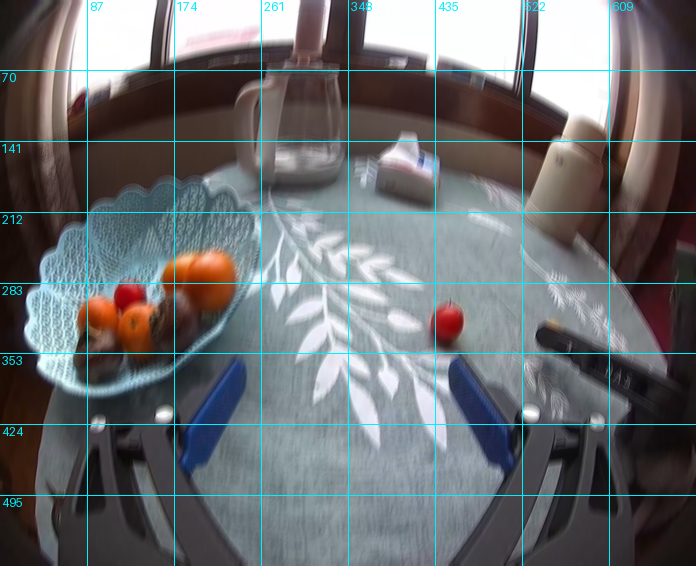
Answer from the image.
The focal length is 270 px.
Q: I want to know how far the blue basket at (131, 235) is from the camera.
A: ~8.1 in.
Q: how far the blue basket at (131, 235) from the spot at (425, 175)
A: ~15.1 in.
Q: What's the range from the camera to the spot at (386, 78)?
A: ~17.7 in.
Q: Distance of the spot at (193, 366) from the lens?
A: ~6.2 in.
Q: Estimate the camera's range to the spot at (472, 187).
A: ~18.5 in.
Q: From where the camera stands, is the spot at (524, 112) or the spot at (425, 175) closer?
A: The spot at (425, 175).
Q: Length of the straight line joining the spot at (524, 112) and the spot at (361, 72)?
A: ~16.9 in.
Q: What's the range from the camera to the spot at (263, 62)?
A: ~15.9 in.
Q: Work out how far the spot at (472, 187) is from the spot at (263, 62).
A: ~20.3 in.
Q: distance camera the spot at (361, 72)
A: ~17.4 in.
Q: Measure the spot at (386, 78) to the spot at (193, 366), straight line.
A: ~24.2 in.
